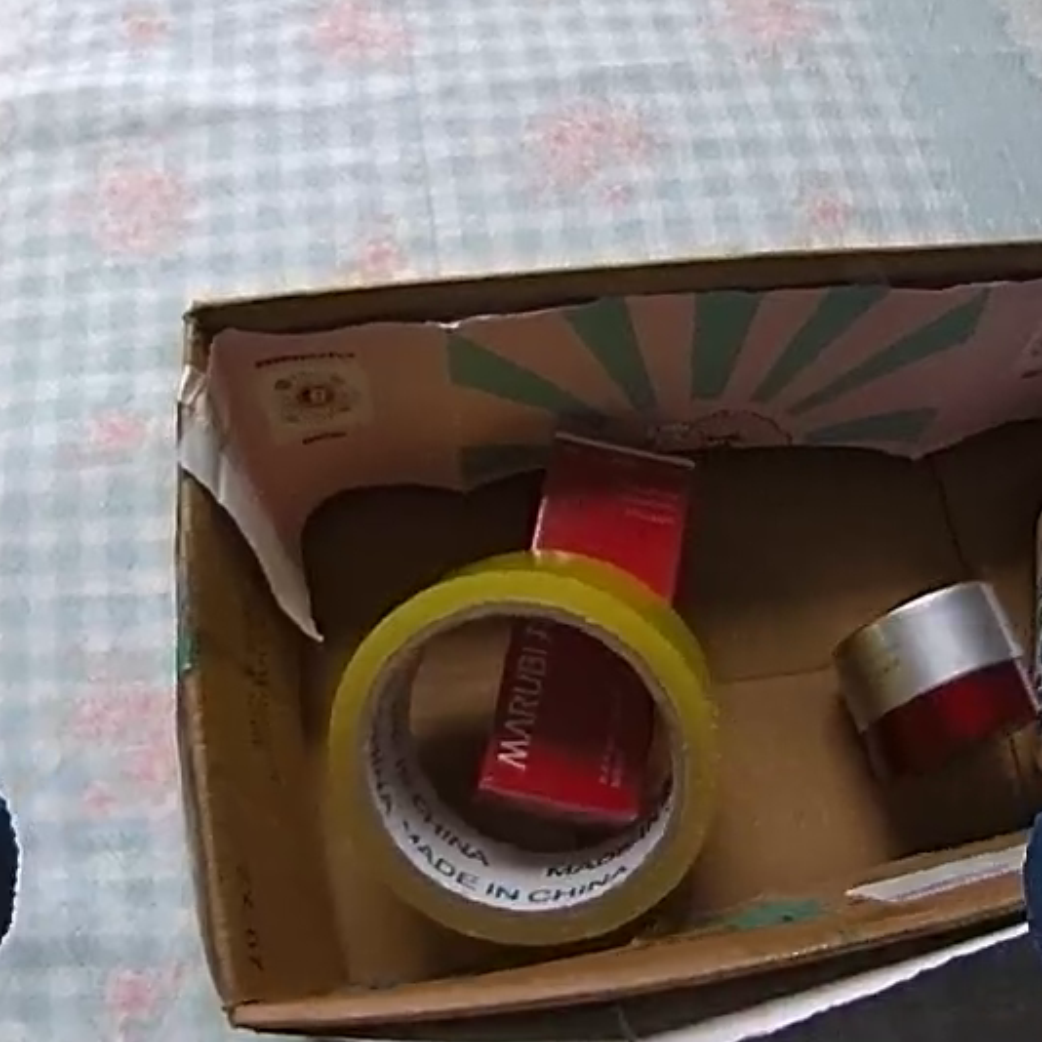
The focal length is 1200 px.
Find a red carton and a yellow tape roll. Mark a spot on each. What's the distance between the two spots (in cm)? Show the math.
Red carton: pixel (574, 717), depth ≈ 30.1 cm
Yellow tape roll: pixel (508, 892), depth ≈ 28.8 cm
Offset in the image plane ≈ 4.7 cm
Depth offset = 30.1 − 28.8 = 1.3 cm
Distance = √(offset in the image plane² + depth offset²) = √(4.7² + 1.3²) = 4.9 cm
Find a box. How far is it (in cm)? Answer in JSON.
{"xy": [867, 418], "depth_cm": 36.1}
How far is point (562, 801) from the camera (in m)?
0.293
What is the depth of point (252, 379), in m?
0.308
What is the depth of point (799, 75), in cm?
45.8
